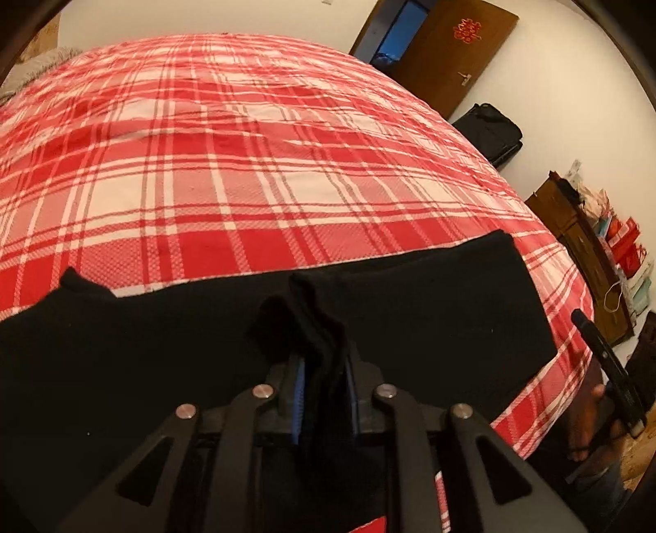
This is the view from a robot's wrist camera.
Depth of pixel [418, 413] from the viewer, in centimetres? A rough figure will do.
6 centimetres from the camera.
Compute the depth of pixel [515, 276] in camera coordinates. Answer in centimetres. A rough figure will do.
The camera is 20 centimetres from pixel [515, 276].
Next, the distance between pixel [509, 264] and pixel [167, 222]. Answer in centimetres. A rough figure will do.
Estimated: 30 centimetres.
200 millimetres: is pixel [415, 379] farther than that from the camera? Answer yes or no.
No
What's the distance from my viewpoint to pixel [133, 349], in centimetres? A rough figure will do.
It's 8 centimetres away.
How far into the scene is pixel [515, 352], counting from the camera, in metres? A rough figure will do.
The depth is 0.16 metres.
